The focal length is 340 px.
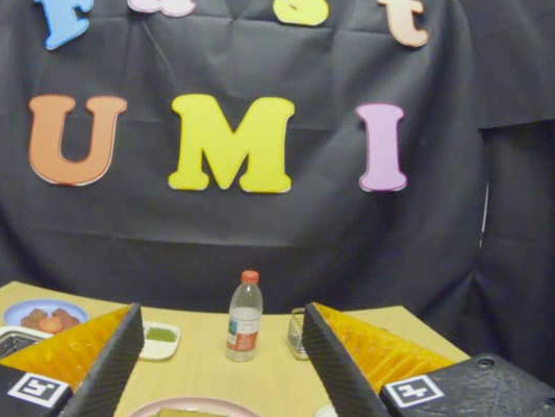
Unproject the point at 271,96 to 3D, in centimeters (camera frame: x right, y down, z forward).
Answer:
(-1.3, -37.5, 93.7)

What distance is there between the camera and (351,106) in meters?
0.97

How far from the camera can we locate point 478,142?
99.5 cm

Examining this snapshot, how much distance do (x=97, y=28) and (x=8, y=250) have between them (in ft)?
2.91

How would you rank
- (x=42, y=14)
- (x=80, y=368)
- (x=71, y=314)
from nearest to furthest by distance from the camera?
(x=80, y=368), (x=71, y=314), (x=42, y=14)

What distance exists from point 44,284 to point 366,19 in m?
1.45

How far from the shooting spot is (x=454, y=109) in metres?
0.98

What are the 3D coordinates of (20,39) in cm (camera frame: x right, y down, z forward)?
(-86.9, -63.2, 73.9)

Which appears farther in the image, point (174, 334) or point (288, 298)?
point (288, 298)

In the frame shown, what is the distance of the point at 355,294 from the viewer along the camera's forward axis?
1.07m

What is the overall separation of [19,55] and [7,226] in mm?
658

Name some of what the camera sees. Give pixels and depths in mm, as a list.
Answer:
- plastic bottle (244, 318): 601 mm
- white toaster (3, 344): 293 mm
- small white dish (159, 347): 614 mm

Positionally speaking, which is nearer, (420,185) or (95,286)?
(95,286)

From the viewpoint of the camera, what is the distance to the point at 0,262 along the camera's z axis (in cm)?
79.6

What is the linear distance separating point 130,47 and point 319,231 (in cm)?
87.0

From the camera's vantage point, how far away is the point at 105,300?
89.1 centimetres

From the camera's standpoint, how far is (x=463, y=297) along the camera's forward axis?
1066 mm

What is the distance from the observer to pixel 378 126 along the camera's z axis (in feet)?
3.23
